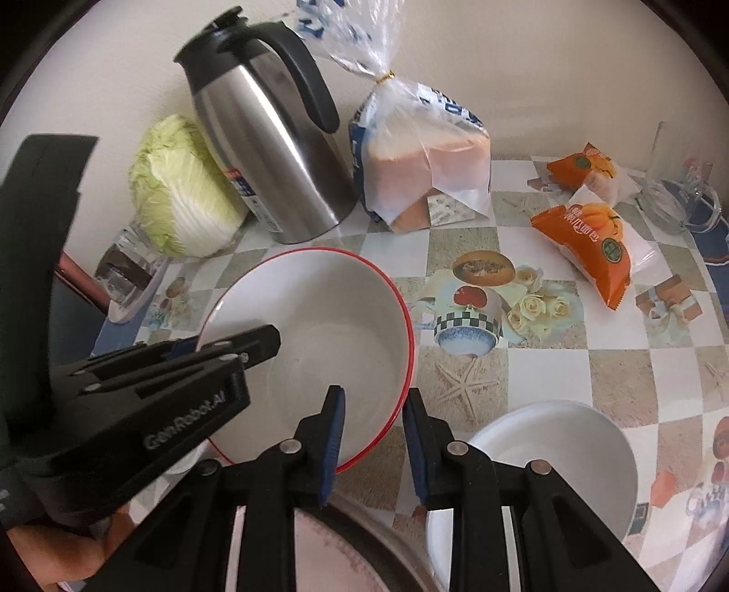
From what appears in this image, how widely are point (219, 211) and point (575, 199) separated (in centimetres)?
40.4

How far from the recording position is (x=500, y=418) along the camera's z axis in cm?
11.8

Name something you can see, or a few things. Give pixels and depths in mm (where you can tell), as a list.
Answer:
- pink-patterned plate (328, 547): 122 mm
- glass jug (674, 200)

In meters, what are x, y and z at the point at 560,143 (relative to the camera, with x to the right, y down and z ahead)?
(0.252, -0.235, 0.249)

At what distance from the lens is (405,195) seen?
21.1cm

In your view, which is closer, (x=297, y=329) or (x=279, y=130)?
(x=297, y=329)

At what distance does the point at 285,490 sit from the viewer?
6.1 cm

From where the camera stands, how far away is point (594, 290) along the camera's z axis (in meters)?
0.179

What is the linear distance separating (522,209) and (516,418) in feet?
0.725

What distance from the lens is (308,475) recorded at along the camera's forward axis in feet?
0.229

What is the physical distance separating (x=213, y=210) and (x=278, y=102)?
170mm

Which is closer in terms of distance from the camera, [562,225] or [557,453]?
[557,453]

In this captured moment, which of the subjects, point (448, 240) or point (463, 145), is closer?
point (463, 145)

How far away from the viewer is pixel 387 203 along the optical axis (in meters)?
0.221

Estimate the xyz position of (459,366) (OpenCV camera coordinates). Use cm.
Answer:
(6.4, 3.3, 19.1)

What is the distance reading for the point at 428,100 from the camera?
0.171 m

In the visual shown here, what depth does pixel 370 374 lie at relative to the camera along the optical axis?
15.1 cm

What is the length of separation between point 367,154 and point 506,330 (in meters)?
0.173
